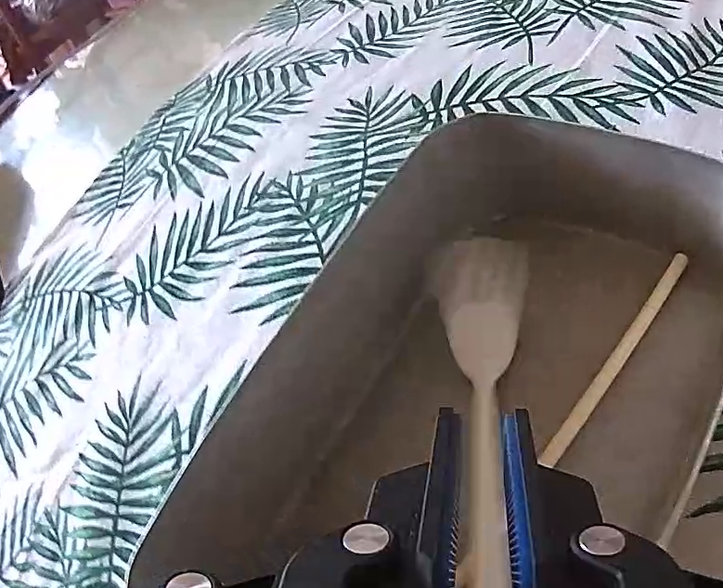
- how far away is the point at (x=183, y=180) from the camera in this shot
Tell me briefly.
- It's about 13.7 inches away.
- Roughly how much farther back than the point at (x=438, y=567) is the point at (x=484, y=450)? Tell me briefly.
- Close to 3.7 inches.
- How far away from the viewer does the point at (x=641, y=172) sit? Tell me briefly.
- Roughly 6.6 inches.
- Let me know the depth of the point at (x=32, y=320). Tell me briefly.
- It's about 13.0 inches away.
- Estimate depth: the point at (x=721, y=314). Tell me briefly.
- That's 6.7 inches.
